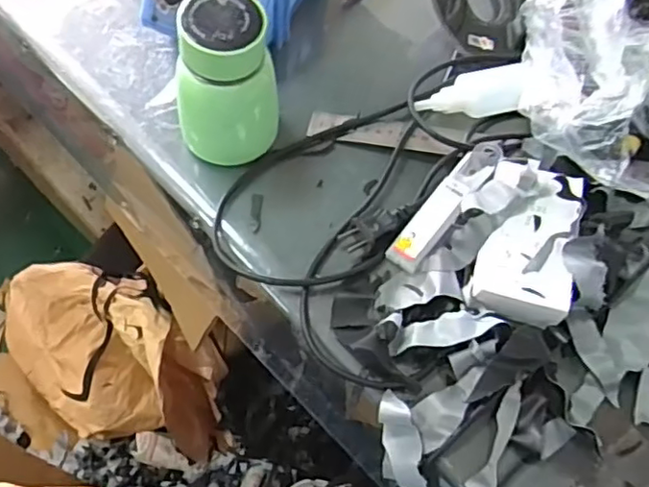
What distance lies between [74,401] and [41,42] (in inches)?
29.61

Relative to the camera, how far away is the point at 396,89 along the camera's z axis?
0.611 metres

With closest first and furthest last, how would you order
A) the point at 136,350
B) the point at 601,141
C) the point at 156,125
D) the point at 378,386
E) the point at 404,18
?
the point at 378,386
the point at 601,141
the point at 156,125
the point at 404,18
the point at 136,350

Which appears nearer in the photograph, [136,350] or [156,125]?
[156,125]

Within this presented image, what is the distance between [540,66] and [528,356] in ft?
0.849

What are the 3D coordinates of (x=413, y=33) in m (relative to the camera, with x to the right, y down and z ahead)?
(0.083, -0.199, 0.626)

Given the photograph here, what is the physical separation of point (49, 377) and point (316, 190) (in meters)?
0.863

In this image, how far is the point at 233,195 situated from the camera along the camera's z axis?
515mm

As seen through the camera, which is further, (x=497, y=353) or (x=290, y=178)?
(x=290, y=178)

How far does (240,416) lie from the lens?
40.84 inches

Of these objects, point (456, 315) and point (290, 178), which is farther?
point (290, 178)

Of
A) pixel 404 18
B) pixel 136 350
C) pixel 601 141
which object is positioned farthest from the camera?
pixel 136 350

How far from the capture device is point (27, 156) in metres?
1.384

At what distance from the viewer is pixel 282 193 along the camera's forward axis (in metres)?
0.521

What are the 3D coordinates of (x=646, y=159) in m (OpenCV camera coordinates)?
(0.260, -0.066, 0.542)

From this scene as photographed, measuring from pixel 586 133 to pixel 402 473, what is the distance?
0.968 ft

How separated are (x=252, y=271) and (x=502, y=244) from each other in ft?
0.617

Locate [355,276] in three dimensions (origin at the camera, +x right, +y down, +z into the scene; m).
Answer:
(0.023, 0.026, 0.487)

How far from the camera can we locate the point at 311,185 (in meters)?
0.527

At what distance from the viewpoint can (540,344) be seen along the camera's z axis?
0.459 metres

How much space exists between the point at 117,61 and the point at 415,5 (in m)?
0.299

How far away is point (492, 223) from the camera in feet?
1.594

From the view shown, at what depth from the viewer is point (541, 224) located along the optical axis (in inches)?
19.29
